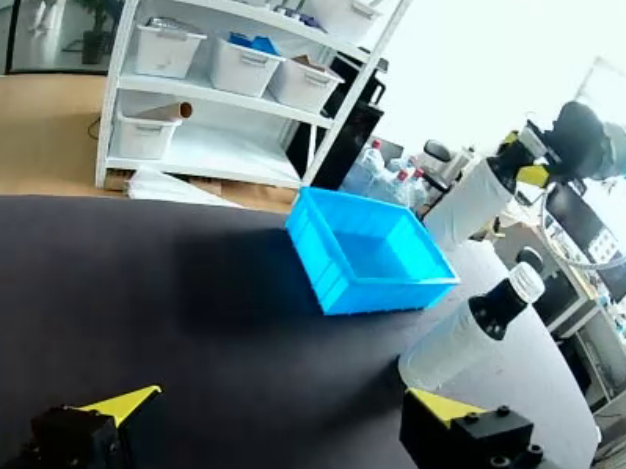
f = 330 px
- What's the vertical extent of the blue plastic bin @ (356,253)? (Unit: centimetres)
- 7.4 cm
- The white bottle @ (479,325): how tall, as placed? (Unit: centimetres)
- 19.1 cm
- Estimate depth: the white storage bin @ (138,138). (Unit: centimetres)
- 133.5 cm
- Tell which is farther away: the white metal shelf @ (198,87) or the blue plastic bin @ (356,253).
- The white metal shelf
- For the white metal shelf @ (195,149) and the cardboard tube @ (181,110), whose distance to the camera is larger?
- The white metal shelf
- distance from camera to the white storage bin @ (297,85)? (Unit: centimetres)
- 136.1 cm
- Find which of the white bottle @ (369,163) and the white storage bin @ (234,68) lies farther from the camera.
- The white bottle
